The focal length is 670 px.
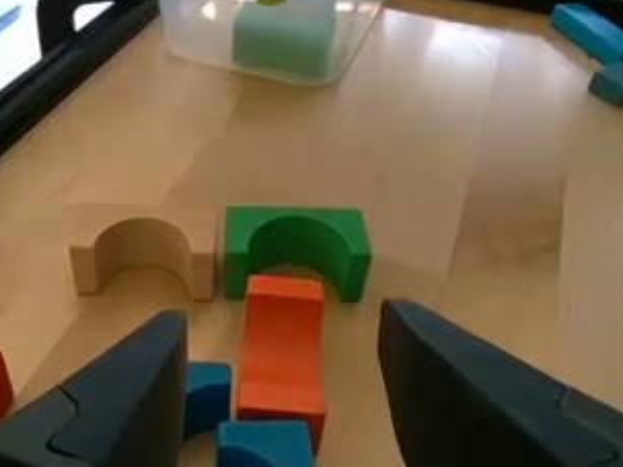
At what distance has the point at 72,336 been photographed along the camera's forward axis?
0.267m

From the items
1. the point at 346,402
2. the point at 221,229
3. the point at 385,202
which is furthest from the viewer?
the point at 385,202

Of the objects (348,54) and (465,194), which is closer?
(465,194)

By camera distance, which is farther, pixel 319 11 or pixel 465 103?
pixel 465 103

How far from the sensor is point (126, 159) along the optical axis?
0.356 m

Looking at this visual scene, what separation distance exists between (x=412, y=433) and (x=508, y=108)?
1.230ft

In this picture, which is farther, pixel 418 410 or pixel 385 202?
pixel 385 202

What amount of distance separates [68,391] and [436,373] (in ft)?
0.146

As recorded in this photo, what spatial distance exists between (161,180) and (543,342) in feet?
0.644

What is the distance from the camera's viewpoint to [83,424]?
0.200 feet

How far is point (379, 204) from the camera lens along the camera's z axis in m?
0.354

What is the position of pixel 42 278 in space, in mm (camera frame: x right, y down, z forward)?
(-122, 21, 287)

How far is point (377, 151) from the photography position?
1.276 ft

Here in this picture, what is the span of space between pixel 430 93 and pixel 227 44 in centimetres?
13.4

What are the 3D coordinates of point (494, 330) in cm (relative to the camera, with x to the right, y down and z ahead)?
(7.6, 4.1, 30.1)

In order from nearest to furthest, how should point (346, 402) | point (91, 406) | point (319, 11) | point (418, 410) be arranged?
point (91, 406), point (418, 410), point (346, 402), point (319, 11)

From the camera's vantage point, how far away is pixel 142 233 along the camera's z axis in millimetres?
288

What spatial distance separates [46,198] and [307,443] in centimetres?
19.2

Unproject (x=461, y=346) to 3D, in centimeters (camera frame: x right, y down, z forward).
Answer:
(1.8, 1.4, 8.9)

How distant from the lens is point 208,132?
15.05 inches

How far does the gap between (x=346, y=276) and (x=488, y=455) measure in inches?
8.50

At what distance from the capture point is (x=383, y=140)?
0.397m

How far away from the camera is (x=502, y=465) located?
7.2 centimetres
